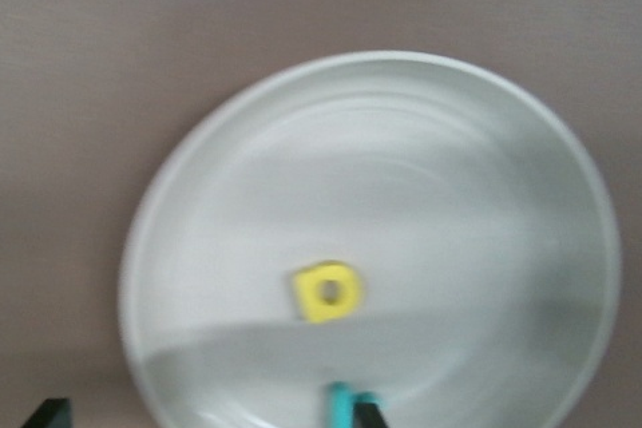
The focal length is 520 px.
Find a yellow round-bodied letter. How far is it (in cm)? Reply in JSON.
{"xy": [325, 292], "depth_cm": 22.4}
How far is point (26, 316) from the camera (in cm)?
22.8
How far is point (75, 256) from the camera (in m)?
0.22
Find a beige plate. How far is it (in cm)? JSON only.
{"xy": [420, 199], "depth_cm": 21.7}
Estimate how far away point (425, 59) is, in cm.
18.5
